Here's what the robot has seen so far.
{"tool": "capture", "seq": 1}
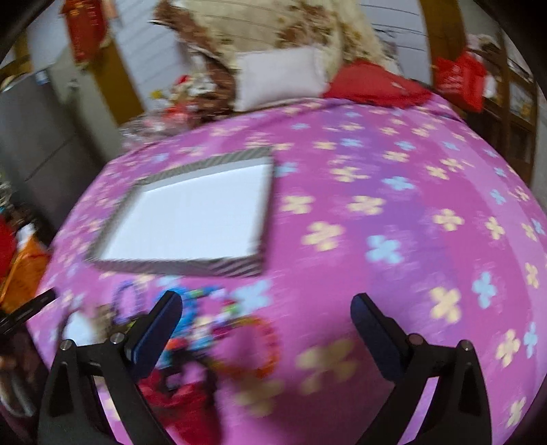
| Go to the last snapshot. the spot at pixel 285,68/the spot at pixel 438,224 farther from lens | The spot at pixel 285,68 |
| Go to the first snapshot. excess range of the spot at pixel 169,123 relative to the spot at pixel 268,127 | 35.5 cm |
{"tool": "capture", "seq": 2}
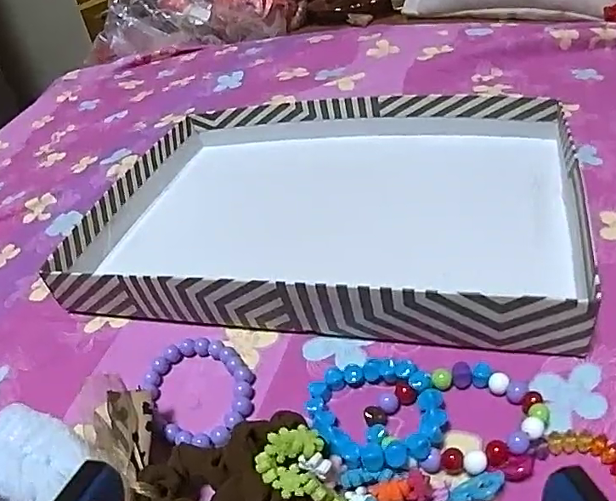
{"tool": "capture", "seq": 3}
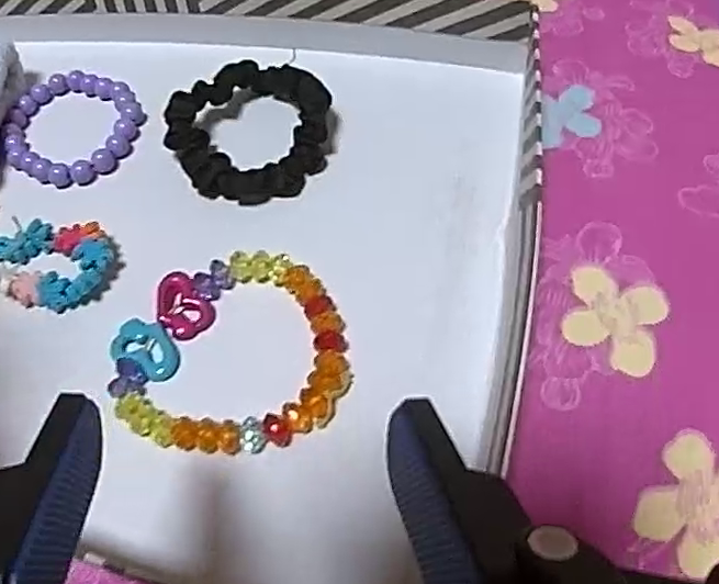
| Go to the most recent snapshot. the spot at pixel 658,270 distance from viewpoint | 21.3 cm |
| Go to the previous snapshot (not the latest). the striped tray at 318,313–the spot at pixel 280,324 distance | 2.6 cm |
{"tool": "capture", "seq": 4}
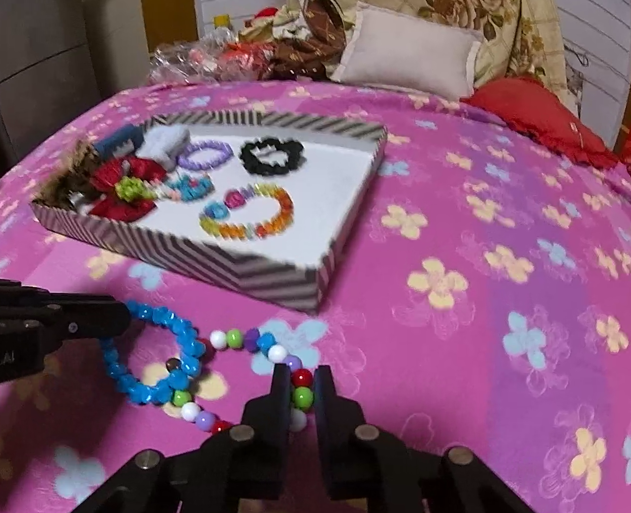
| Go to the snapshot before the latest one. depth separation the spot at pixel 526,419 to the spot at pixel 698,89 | 7.6 cm |
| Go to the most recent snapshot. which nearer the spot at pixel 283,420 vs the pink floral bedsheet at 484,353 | The spot at pixel 283,420 |
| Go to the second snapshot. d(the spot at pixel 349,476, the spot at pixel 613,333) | 14.9 cm |
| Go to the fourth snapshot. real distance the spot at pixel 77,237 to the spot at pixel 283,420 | 25.7 cm |
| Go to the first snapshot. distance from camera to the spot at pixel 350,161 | 31.1 cm |
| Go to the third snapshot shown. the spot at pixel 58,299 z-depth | 20.7 cm |
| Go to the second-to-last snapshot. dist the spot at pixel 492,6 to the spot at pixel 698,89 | 10.4 cm |
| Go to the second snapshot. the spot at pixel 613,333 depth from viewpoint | 22.3 cm |
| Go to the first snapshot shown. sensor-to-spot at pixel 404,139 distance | 32.4 cm |
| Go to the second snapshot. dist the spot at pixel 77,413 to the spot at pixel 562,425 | 24.9 cm |
